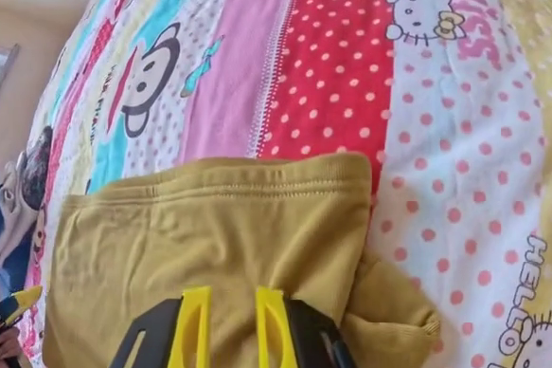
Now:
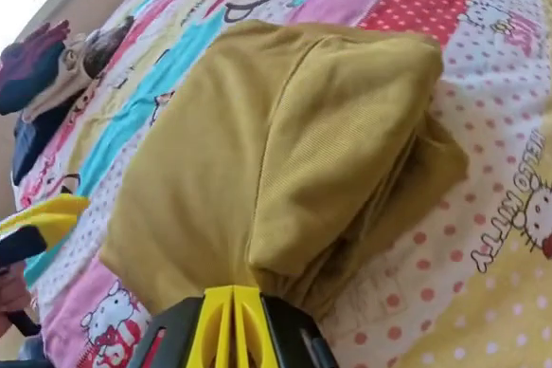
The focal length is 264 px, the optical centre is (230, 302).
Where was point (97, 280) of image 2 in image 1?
out of view
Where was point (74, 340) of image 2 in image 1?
out of view
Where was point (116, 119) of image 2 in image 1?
hidden
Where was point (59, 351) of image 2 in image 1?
out of view
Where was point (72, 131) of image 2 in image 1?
[41, 275]
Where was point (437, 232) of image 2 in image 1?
out of view
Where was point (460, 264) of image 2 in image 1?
out of view
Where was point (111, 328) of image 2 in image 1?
out of view
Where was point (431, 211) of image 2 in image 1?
out of view
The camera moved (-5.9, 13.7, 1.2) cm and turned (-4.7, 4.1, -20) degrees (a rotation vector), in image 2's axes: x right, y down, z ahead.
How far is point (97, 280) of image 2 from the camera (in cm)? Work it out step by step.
In image 1: out of view, so can't triangulate
Depth: about 29.1 cm
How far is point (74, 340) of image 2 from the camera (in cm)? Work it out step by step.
In image 1: out of view, so can't triangulate
Depth: about 29.3 cm
